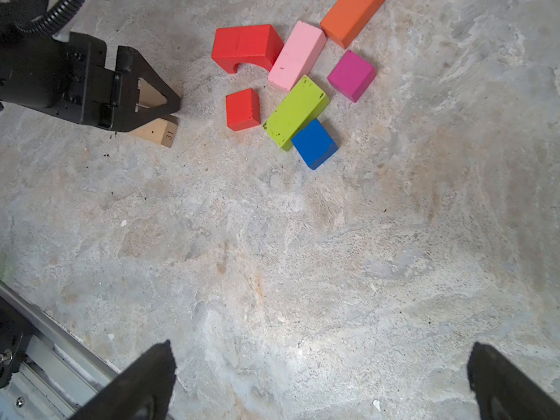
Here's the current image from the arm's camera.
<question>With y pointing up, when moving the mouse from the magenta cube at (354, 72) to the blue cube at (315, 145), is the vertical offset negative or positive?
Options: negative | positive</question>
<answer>negative</answer>
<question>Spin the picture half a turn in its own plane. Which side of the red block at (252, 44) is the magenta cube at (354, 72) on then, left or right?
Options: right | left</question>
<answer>left</answer>
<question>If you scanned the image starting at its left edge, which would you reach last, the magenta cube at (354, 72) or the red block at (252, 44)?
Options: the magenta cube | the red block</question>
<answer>the magenta cube</answer>
